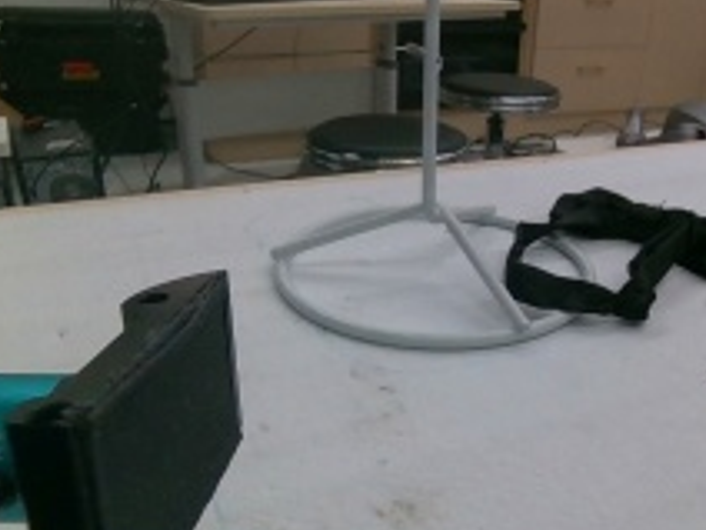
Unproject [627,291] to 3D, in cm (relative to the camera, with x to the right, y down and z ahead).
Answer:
(10.7, 1.0, 26.9)

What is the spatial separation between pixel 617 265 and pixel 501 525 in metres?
0.181

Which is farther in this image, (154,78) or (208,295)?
(154,78)

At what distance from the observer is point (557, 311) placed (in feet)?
0.907

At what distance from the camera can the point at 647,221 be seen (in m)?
0.339

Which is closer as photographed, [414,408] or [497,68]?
[414,408]

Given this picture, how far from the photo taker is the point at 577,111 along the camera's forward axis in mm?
2966

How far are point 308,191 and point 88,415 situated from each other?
13.73 inches

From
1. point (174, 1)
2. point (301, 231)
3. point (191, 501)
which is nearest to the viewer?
point (191, 501)

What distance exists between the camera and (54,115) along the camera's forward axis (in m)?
2.499

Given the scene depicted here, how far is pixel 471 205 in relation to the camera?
0.396 m

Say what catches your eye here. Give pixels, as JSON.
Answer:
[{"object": "bow tie", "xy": [644, 248]}]

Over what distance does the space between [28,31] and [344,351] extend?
247.8 cm

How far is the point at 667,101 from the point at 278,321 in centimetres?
327.3

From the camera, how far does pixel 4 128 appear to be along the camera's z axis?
153.8 centimetres

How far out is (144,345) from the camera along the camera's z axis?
0.083 metres

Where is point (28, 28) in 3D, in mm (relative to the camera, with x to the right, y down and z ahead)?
(-993, -732, 2390)

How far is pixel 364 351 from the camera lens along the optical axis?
0.257 m
